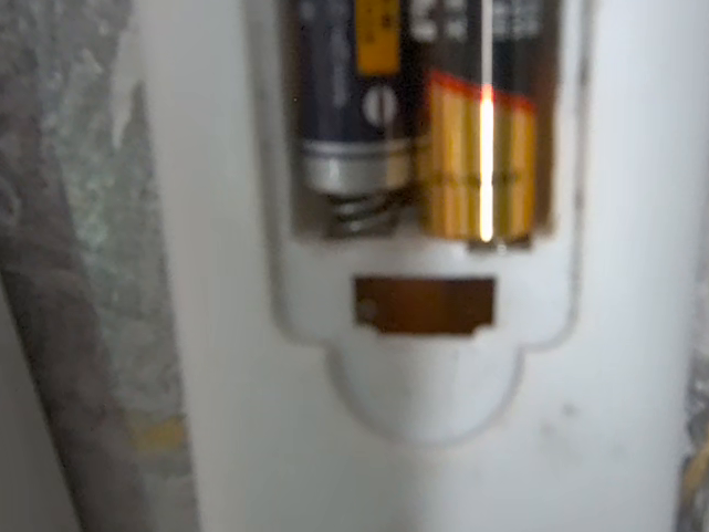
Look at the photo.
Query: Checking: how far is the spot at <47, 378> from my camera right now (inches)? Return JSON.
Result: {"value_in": 3.8}
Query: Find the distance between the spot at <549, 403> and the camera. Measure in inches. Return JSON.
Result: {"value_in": 2.5}
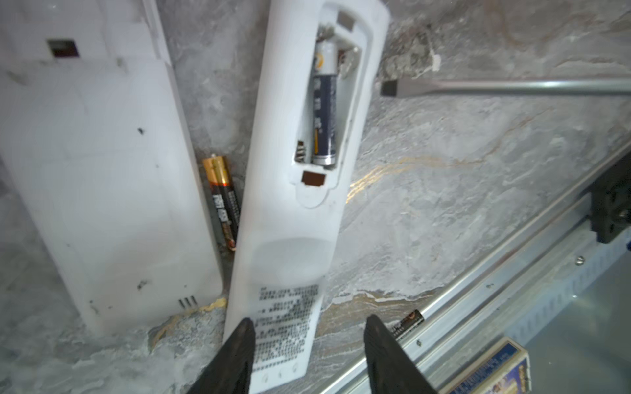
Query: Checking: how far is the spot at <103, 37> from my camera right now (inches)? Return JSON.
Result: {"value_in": 2.8}
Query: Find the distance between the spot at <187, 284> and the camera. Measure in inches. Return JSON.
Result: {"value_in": 3.7}
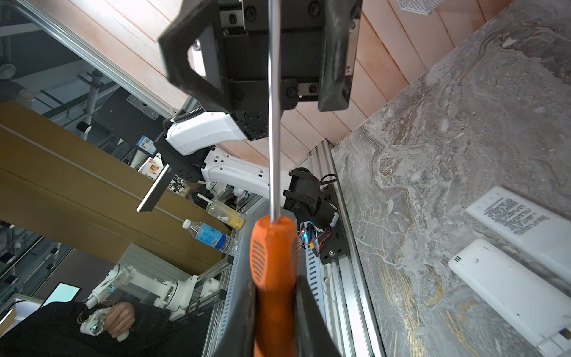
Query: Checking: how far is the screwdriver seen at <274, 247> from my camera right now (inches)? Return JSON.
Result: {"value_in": 2.9}
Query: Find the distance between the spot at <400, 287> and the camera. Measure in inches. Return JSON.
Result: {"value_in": 12.1}
